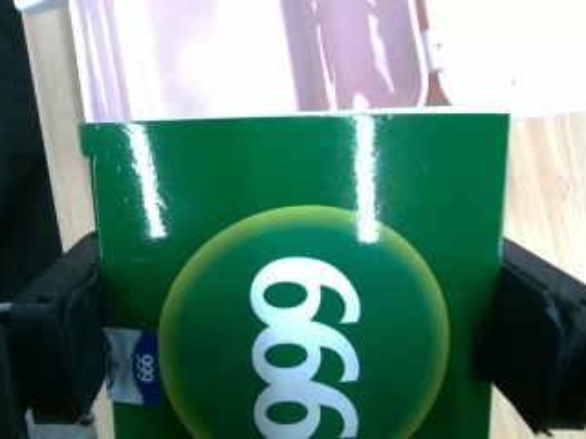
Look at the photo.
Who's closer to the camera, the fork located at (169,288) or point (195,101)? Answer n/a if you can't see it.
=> n/a
Point to the green box, then give the depth in meters. Answer n/a if you can't see it.
=> (297,275), 0.07 m
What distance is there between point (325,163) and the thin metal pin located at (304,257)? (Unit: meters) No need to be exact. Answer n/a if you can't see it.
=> n/a
